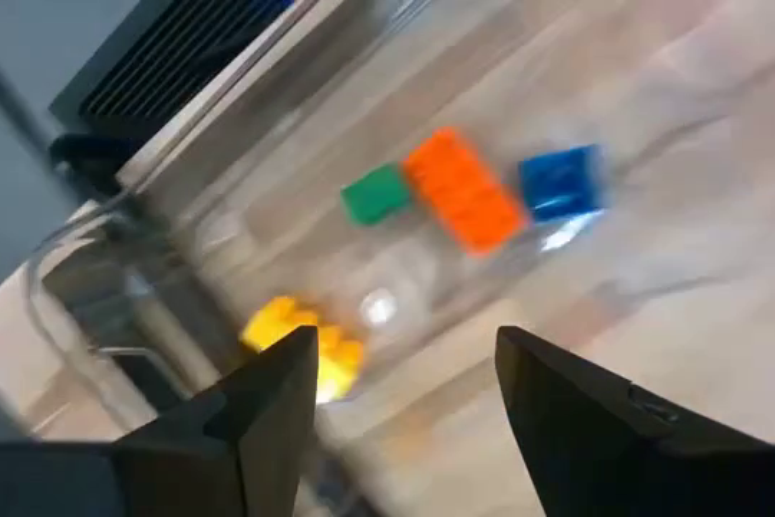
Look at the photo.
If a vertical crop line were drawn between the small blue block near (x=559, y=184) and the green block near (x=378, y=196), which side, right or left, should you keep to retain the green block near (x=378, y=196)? Left.
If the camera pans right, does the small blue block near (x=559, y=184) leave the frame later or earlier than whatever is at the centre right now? Later.
